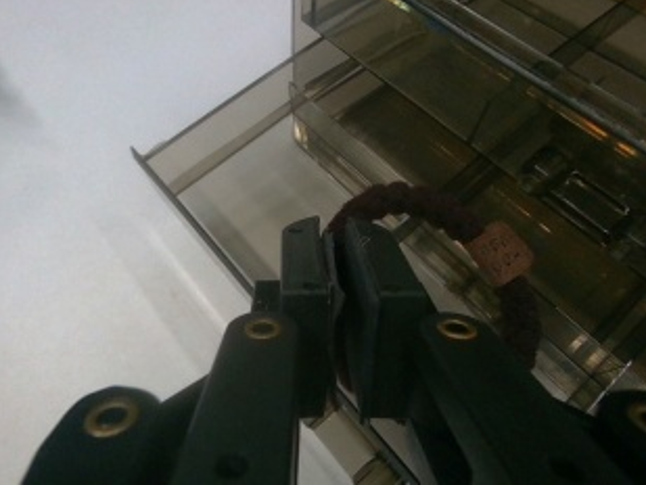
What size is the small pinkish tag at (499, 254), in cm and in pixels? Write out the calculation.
Real span ≈ 1.1 cm
Endpoints: (484, 230), (515, 277)
Apparent span = √((515 - 484)² + (277 - 230)²) = 56 px
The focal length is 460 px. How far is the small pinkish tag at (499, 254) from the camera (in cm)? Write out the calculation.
Depth = focal length × real span / apparent span = 460 × 1.1 / 56 = 9.0 cm
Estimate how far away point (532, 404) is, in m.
0.05
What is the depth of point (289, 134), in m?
0.23
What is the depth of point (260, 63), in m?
0.26
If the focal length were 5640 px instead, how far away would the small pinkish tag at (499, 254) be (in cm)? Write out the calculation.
Depth = focal length × real span / apparent span = 5640 × 1.1 / 56 = 110.8 cm
